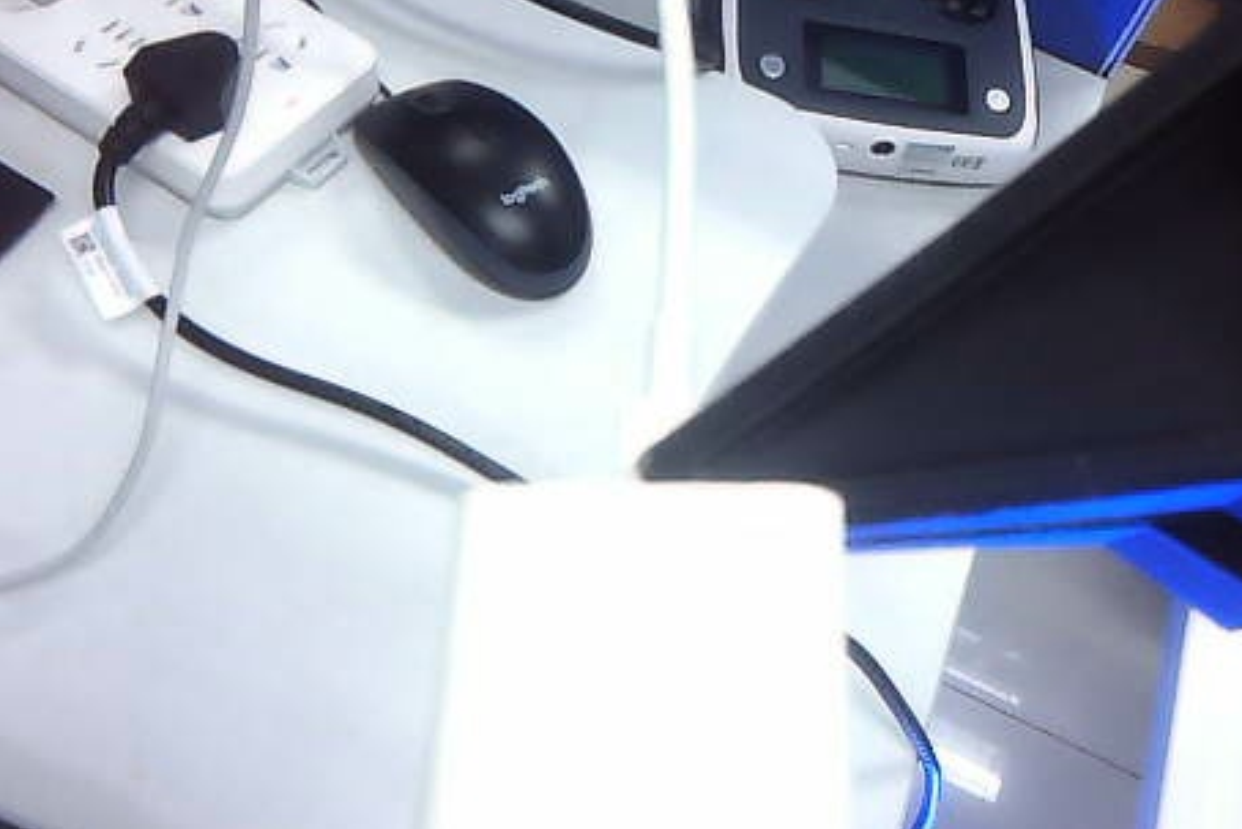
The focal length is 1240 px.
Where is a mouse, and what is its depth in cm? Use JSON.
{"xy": [471, 184], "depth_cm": 46.1}
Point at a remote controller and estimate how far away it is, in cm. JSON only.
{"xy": [876, 34], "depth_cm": 63.5}
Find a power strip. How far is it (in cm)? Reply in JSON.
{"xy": [127, 23], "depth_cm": 47.3}
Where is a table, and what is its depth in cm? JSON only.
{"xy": [31, 430], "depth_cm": 40.4}
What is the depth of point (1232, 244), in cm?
12.8
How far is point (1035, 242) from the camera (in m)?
0.128
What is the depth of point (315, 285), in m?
0.462
